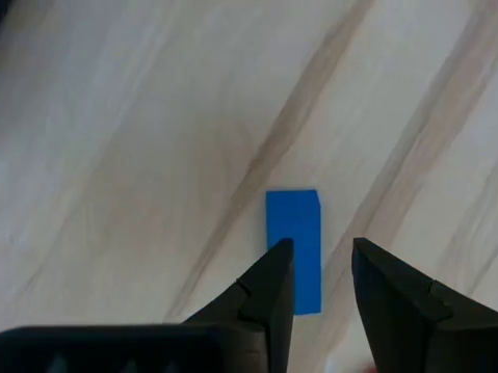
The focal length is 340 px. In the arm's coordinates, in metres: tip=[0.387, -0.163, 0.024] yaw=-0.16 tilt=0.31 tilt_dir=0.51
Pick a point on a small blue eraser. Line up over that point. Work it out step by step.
Small blue eraser: at (292, 206)
Where the gripper would land: (300, 230)
Error right in the image ≈ -0.002 m
Error up in the image ≈ 0.009 m
Image right, in the arm's axes = (cos(yaw), sin(yaw)) = (cos(-0.16), sin(-0.16)) = (0.987, -0.159)
Image up, in the arm's axes = (-sin(yaw), cos(yaw)) = (0.159, 0.987)
Move = error right × image right + error up × image up = -0.002 × (0.987, -0.159) + 0.009 × (0.159, 0.987) = (-0.001, 0.009) m
New position = tip + move = (0.387, -0.163) + (-0.001, 0.009) = (0.386, -0.154) m
Length of the move = √((-0.001)² + 0.009²) = 0.009 m
Lined up before the move (within 0.02 m)? 0.009 < 0.02, so yes
